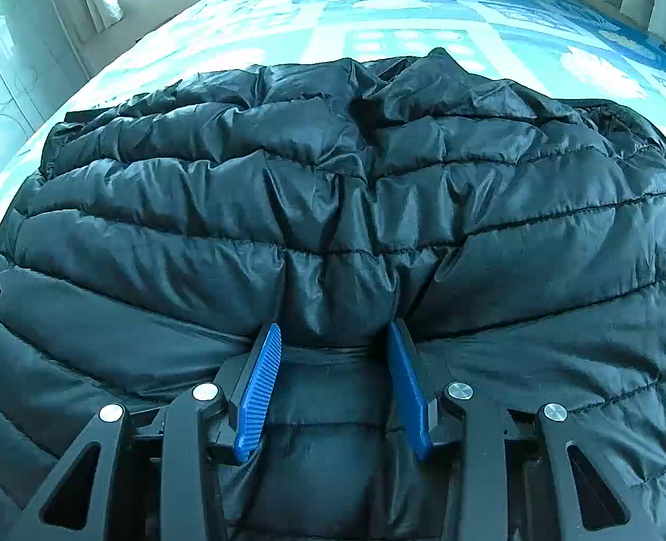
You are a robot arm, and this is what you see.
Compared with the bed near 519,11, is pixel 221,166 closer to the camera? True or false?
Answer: true
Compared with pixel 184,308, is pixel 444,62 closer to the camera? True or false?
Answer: false
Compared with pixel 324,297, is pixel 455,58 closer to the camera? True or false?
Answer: false
